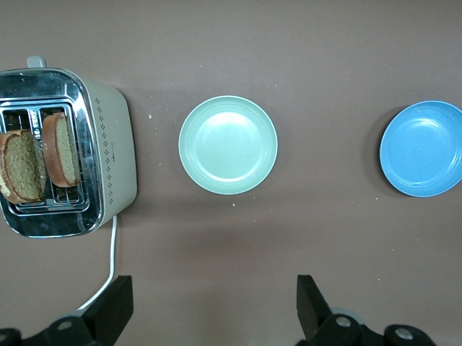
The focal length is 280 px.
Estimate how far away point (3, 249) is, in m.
0.613
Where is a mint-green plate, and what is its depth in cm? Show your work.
Location: (228, 145)
Edges: (178, 145), (277, 145)
Size in the image = 277 - 178 = 99 px
True size ≈ 20.0 cm
Depth = focal length · true size / size in the image = 280 · 20.0 / 99 = 56.6 cm
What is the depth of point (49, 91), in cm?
38.8
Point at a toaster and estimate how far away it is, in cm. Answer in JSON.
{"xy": [116, 155], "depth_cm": 47.9}
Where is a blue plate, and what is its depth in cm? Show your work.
Location: (423, 148)
Edges: (420, 101), (420, 197)
Size in the image = 197 - 101 = 96 px
True size ≈ 19.8 cm
Depth = focal length · true size / size in the image = 280 · 19.8 / 96 = 57.8 cm
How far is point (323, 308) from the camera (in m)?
0.115
